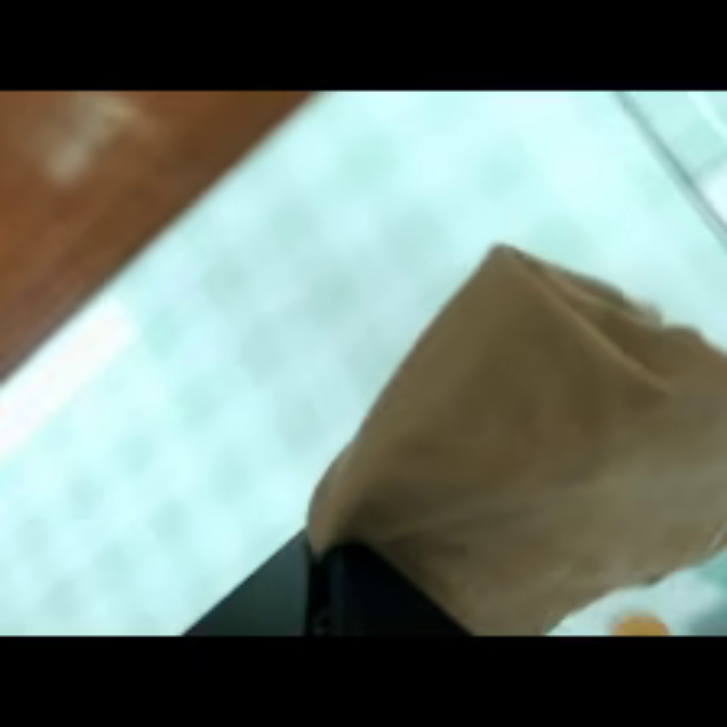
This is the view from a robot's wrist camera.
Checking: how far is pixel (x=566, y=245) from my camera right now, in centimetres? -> I'd say 54.2 cm.
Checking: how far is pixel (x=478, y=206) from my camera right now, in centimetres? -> I'd say 57.0 cm.
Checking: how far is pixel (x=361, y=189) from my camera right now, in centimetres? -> I'd say 59.0 cm.
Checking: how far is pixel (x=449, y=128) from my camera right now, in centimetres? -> I'd say 56.2 cm.
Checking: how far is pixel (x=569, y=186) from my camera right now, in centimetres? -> I'd say 54.3 cm.
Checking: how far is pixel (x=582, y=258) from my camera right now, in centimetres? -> I'd say 53.7 cm.
